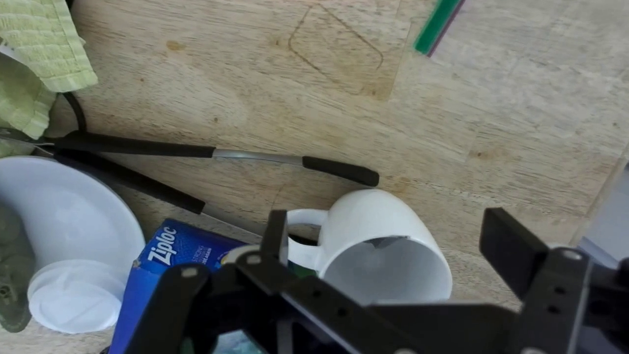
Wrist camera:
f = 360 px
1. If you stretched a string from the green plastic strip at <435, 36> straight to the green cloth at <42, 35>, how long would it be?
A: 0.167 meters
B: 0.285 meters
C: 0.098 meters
B
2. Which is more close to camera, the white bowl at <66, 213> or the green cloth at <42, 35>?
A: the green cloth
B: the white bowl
A
